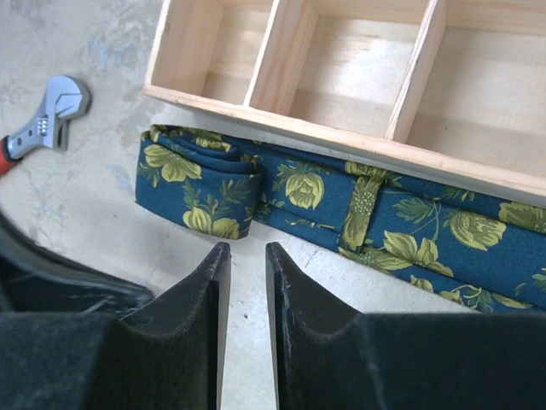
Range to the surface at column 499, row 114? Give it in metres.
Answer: 0.195 metres
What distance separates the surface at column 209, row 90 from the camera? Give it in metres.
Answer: 0.271 metres
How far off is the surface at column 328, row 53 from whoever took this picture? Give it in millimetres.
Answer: 235 millimetres
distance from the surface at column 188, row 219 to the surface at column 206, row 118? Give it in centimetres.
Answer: 8.8 centimetres
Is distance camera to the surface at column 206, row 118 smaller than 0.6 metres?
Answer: yes
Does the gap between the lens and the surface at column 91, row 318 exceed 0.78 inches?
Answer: yes
